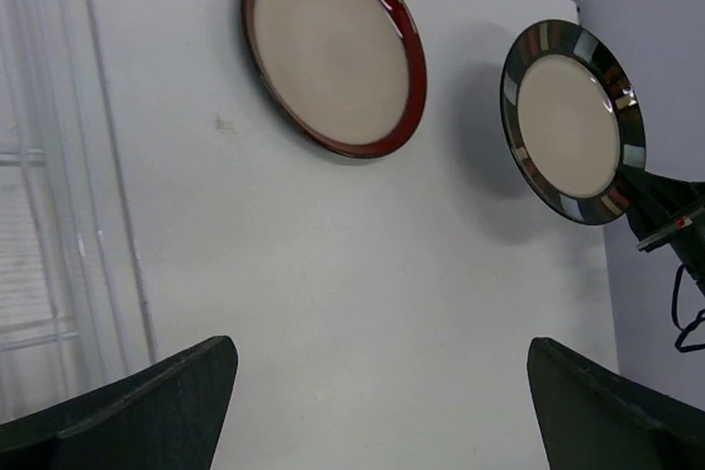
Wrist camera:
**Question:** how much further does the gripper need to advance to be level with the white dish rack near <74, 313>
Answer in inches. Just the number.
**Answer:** 4.1

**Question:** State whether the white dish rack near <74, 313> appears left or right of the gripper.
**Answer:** left

